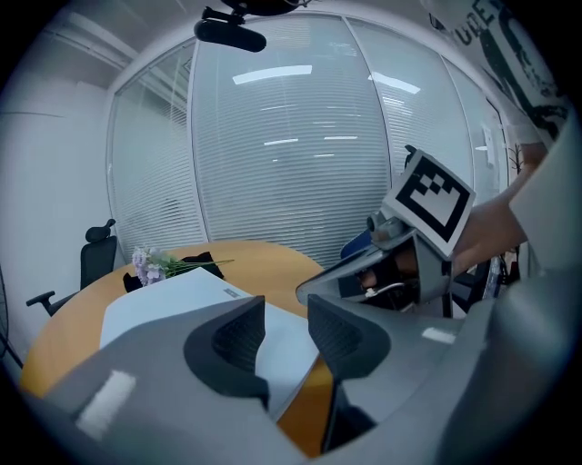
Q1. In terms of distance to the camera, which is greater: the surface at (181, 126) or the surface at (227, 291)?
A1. the surface at (181, 126)

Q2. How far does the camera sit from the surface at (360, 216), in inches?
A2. approximately 27.5 in

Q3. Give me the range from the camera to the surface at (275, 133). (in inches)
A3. approximately 23.9 in

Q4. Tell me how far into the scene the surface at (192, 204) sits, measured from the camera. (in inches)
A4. approximately 27.0 in

